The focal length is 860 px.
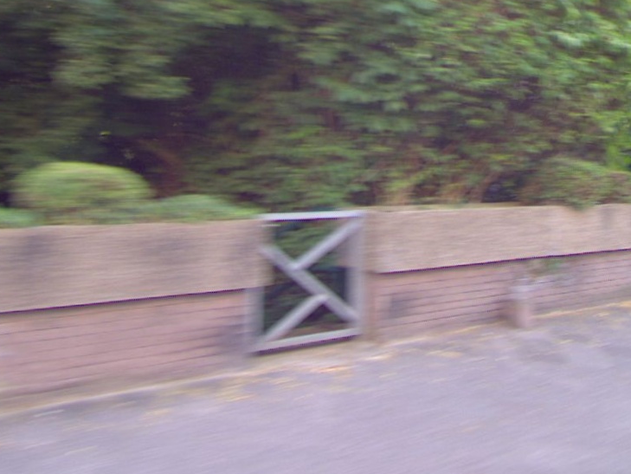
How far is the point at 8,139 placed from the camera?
655 cm

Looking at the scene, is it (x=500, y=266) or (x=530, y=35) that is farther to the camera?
(x=500, y=266)

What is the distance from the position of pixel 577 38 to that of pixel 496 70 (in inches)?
27.4

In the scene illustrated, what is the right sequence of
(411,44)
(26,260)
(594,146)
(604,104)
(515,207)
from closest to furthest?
(26,260)
(411,44)
(515,207)
(604,104)
(594,146)

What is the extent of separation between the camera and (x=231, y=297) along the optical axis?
7.49 metres

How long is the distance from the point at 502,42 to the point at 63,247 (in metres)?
3.44

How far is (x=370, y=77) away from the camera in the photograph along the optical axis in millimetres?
6094

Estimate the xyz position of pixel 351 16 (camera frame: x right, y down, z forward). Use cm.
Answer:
(26, -152, 608)

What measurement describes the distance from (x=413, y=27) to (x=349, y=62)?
1.88 ft

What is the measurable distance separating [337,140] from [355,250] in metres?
0.92

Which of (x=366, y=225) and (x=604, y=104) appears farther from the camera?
(x=604, y=104)

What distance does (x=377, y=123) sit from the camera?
20.3 feet

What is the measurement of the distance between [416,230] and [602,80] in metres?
2.30

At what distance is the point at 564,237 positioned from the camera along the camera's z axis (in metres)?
7.25

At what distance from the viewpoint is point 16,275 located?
434 centimetres

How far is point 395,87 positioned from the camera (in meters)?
6.07

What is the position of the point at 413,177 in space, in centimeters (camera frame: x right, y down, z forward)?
(83, -48, 721)

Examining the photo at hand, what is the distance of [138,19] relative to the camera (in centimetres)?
601

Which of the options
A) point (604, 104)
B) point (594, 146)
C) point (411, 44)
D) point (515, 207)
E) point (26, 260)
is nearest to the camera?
point (26, 260)

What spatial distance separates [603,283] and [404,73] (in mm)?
3040

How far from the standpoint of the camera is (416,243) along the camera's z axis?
20.2 feet

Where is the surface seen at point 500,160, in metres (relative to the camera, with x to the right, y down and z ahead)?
(1.57, -0.62, 7.19)

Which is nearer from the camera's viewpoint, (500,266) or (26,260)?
(26,260)
